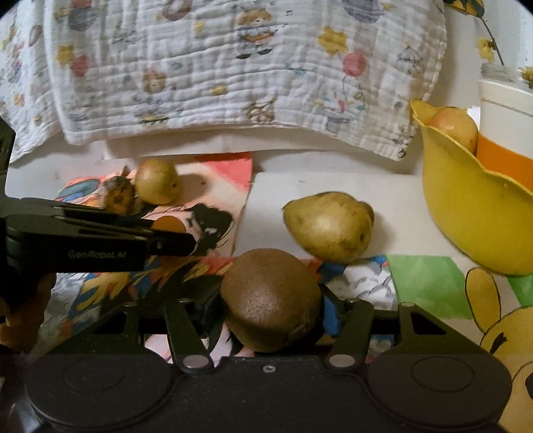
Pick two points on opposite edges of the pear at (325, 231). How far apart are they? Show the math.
Actual size ≈ 5.0 cm
Opposite edges: (321, 261), (331, 191)
Apparent size = √((331 − 321)² + (261 − 191)²) = 71 px
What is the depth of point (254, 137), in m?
0.272
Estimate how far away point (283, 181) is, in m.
0.288
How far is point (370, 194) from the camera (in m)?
0.255
